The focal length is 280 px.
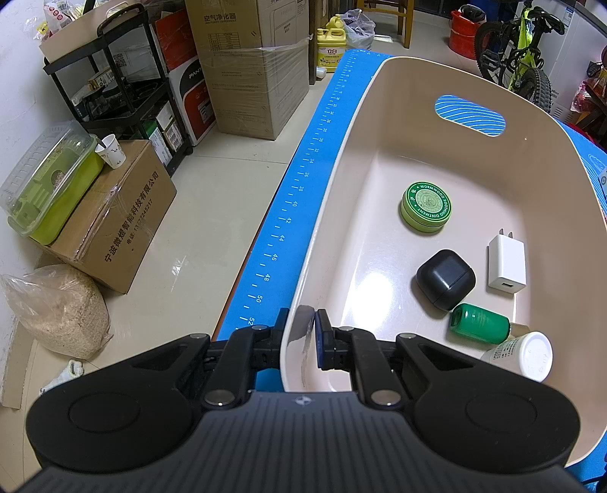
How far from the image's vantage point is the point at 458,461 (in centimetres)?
3.6

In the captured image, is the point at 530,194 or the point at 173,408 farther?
the point at 530,194

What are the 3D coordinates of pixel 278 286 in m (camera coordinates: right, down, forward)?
(-0.021, 0.031, 0.229)

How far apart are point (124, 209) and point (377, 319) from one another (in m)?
0.69

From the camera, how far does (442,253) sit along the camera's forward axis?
21.5 centimetres

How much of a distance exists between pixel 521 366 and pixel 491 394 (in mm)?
129

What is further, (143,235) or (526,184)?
(143,235)

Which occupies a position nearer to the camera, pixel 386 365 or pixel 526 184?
pixel 386 365

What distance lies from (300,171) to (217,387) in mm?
253

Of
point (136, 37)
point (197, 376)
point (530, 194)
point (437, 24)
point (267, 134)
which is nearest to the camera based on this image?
point (197, 376)

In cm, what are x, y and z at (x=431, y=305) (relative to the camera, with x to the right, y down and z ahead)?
(10.5, 4.8, 21.4)

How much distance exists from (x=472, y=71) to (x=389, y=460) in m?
2.06

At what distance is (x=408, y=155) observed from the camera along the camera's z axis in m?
0.29

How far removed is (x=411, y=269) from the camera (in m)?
0.23

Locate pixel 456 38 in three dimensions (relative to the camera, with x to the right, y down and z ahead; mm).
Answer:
(1069, -1482, 1373)

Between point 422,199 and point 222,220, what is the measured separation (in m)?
0.67

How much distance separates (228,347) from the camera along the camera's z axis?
8.3 centimetres

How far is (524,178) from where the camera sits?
0.766ft

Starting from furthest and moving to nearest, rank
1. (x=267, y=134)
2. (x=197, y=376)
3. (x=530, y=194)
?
(x=267, y=134) > (x=530, y=194) > (x=197, y=376)

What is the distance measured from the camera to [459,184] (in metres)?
0.28

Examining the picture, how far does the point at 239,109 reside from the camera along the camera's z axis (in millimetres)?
882

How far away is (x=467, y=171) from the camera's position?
0.28 meters

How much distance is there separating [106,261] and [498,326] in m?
0.78
